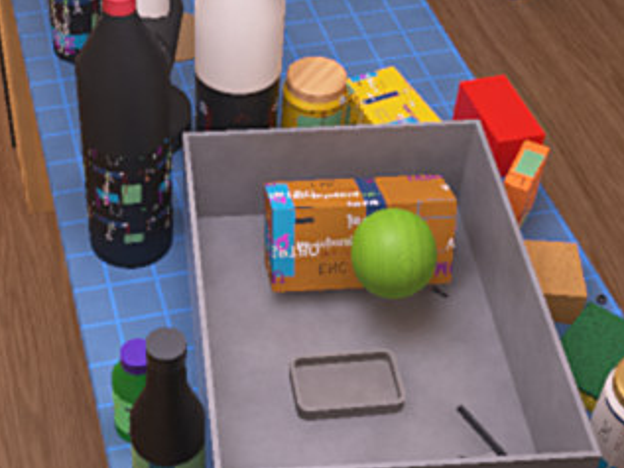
Along the viewing direction, how far away is the bottle at <168, 443>?
89.2 centimeters
Which sits in front relative to the camera, the block at <499, 117> or the sponge at <599, 349>?
The sponge
Is it the spot at pixel <243, 175> or the spot at pixel <71, 376> that's closer to the camera?
The spot at pixel <243, 175>
Depth reading at the spot at pixel <241, 447>?
106.2 centimeters
How far away from the viewer does the spot at pixel <382, 447> sit?
107.5 centimeters
How much farther away does the spot at pixel <203, 154> sit than the spot at pixel <136, 380>?
19.3 centimeters
Quick one: depth of the spot at pixel <455, 437>?
108.9 centimeters
How much distance lies between the sponge at <599, 349> and the block at <499, 117>, point to point?
30.3 centimeters
